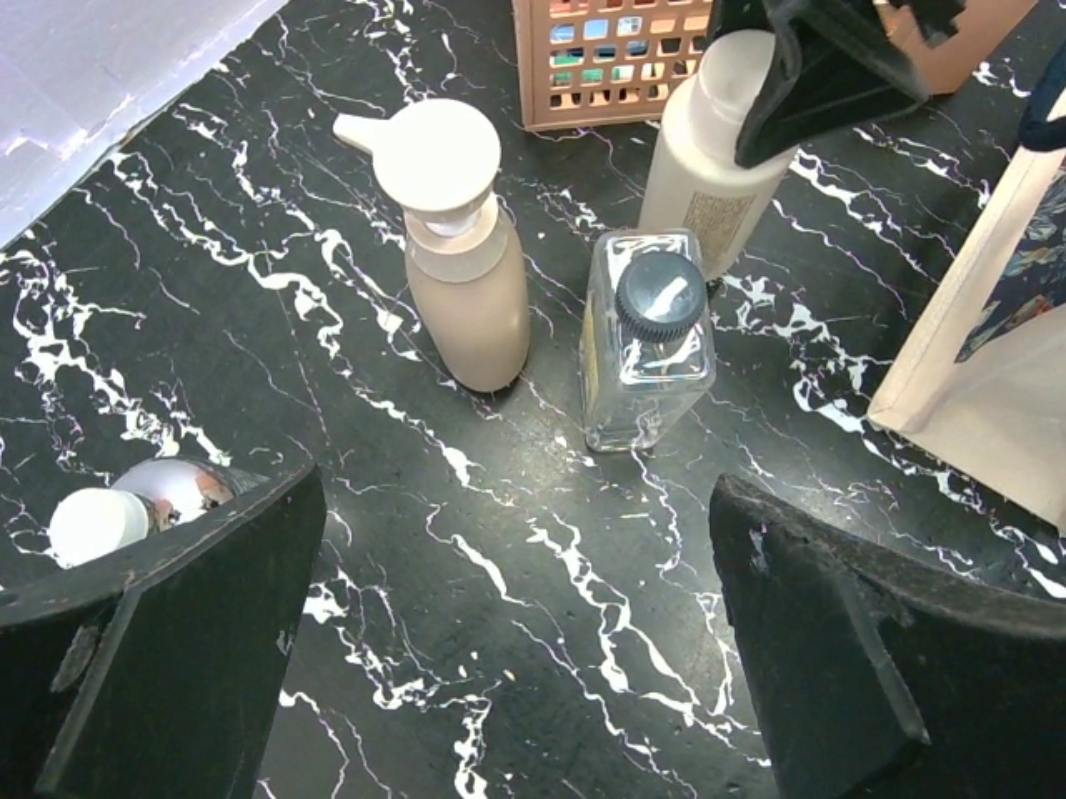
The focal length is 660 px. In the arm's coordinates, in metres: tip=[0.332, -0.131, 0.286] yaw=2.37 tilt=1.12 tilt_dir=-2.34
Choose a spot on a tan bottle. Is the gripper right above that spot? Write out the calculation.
Tan bottle: pixel (435, 153)
Where the gripper would land: (524, 541)
Offset right in the picture ≈ -0.032 m
Offset up in the picture ≈ 0.132 m
Picture right, in the arm's axes = (cos(yaw), sin(yaw)) = (cos(2.37), sin(2.37)) = (-0.717, 0.697)
Picture up, in the arm's axes = (-sin(yaw), cos(yaw)) = (-0.697, -0.717)
Move = offset right × picture right + offset up × picture up = -0.032 × (-0.717, 0.697) + 0.132 × (-0.697, -0.717) = (-0.069, -0.117) m
Target = tip + move = (0.332, -0.131) + (-0.069, -0.117) = (0.263, -0.248) m
Distance to move = √((-0.069)² + (-0.117)²) = 0.136 m
Lined up (within 0.02 m)? 0.136 ≥ 0.02, so no
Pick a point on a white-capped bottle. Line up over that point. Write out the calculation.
White-capped bottle: pixel (717, 198)
Where the gripper would land: (524, 541)
Offset right in the picture ≈ 0.098 m
Offset up in the picture ≈ 0.165 m
Picture right, in the arm's axes = (cos(yaw), sin(yaw)) = (cos(2.37), sin(2.37)) = (-0.717, 0.697)
Picture up, in the arm's axes = (-sin(yaw), cos(yaw)) = (-0.697, -0.717)
Move = offset right × picture right + offset up × picture up = 0.098 × (-0.717, 0.697) + 0.165 × (-0.697, -0.717) = (-0.185, -0.050) m
Target = tip + move = (0.332, -0.131) + (-0.185, -0.050) = (0.147, -0.181) m
Distance to move = √((-0.185)² + (-0.050)²) = 0.192 m
Lined up already (within 0.02 m)? 0.192 ≥ 0.02, so no
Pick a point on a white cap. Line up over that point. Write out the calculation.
White cap: pixel (94, 523)
Where the gripper would land: (524, 541)
Offset right in the picture ≈ -0.169 m
Offset up in the picture ≈ -0.003 m
Picture right, in the arm's axes = (cos(yaw), sin(yaw)) = (cos(2.37), sin(2.37)) = (-0.717, 0.697)
Picture up, in the arm's axes = (-sin(yaw), cos(yaw)) = (-0.697, -0.717)
Move = offset right × picture right + offset up × picture up = -0.169 × (-0.717, 0.697) + (-0.003) × (-0.697, -0.717) = (0.123, -0.116) m
Target = tip + move = (0.332, -0.131) + (0.123, -0.116) = (0.455, -0.247) m
Distance to move = √(0.123² + (-0.116)²) = 0.169 m
Lined up already (within 0.02 m)? 0.169 ≥ 0.02, so no
